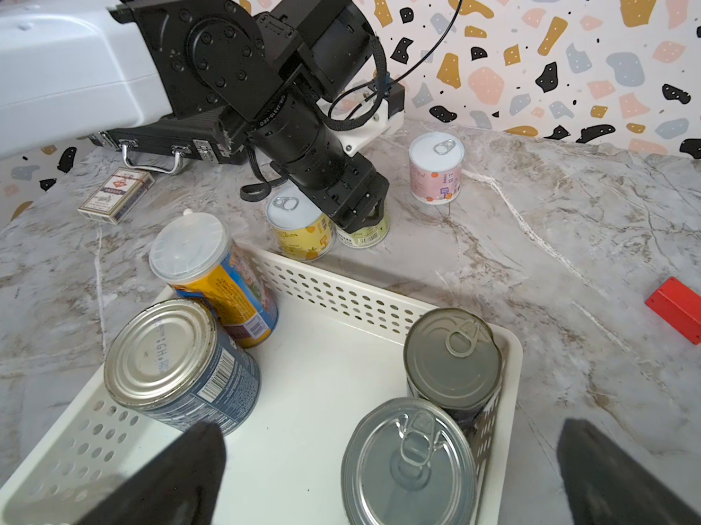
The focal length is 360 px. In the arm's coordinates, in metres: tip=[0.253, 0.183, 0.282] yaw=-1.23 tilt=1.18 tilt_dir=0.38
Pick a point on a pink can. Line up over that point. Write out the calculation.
Pink can: at (434, 152)
Spot straight below the gripper: (420, 510)
Offset right in the picture ~ 0.032 m
Offset up in the picture ~ 0.375 m
Picture right, in the arm's axes = (cos(yaw), sin(yaw)) = (cos(-1.23), sin(-1.23)) = (0.334, -0.942)
Picture up, in the arm's axes = (-sin(yaw), cos(yaw)) = (0.942, 0.334)
Move = offset right * picture right + offset up * picture up = 0.032 * (0.334, -0.942) + 0.375 * (0.942, 0.334) = (0.364, 0.095) m
Goal = tip + move = (0.253, 0.183) + (0.364, 0.095) = (0.617, 0.278) m
Length of the move = sqrt(0.364**2 + 0.095**2) = 0.376 m
Already lined up (within 0.02 m)? 0.376 >= 0.02, so no
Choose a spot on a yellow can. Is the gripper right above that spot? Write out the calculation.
Yellow can: at (303, 227)
Spot straight below the gripper: (420, 510)
Offset right in the picture ~ -0.129 m
Offset up in the picture ~ 0.257 m
Picture right, in the arm's axes = (cos(yaw), sin(yaw)) = (cos(-1.23), sin(-1.23)) = (0.334, -0.942)
Picture up, in the arm's axes = (-sin(yaw), cos(yaw)) = (0.942, 0.334)
Move = offset right * picture right + offset up * picture up = -0.129 * (0.334, -0.942) + 0.257 * (0.942, 0.334) = (0.199, 0.207) m
Goal = tip + move = (0.253, 0.183) + (0.199, 0.207) = (0.452, 0.390) m
Length of the move = sqrt(0.199**2 + 0.207**2) = 0.287 m
Lined up (within 0.02 m)? 0.287 >= 0.02, so no
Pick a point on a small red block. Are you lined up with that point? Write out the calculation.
Small red block: at (678, 304)
Spot straight below the gripper: (420, 510)
Offset right in the picture ~ 0.270 m
Offset up in the picture ~ 0.169 m
Picture right, in the arm's axes = (cos(yaw), sin(yaw)) = (cos(-1.23), sin(-1.23)) = (0.334, -0.942)
Picture up, in the arm's axes = (-sin(yaw), cos(yaw)) = (0.942, 0.334)
Move = offset right * picture right + offset up * picture up = 0.270 * (0.334, -0.942) + 0.169 * (0.942, 0.334) = (0.249, -0.198) m
Goal = tip + move = (0.253, 0.183) + (0.249, -0.198) = (0.502, -0.015) m
Length of the move = sqrt(0.249**2 + (-0.198)**2) = 0.318 m
Lined up (within 0.02 m)? 0.318 >= 0.02, so no
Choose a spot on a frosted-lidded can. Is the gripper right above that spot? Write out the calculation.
Frosted-lidded can: at (197, 258)
Spot straight below the gripper: (420, 510)
Offset right in the picture ~ -0.175 m
Offset up in the picture ~ 0.155 m
Picture right, in the arm's axes = (cos(yaw), sin(yaw)) = (cos(-1.23), sin(-1.23)) = (0.334, -0.942)
Picture up, in the arm's axes = (-sin(yaw), cos(yaw)) = (0.942, 0.334)
Move = offset right * picture right + offset up * picture up = -0.175 * (0.334, -0.942) + 0.155 * (0.942, 0.334) = (0.088, 0.217) m
Goal = tip + move = (0.253, 0.183) + (0.088, 0.217) = (0.341, 0.400) m
Length of the move = sqrt(0.088**2 + 0.217**2) = 0.234 m
Lined up (within 0.02 m)? 0.234 >= 0.02, so no
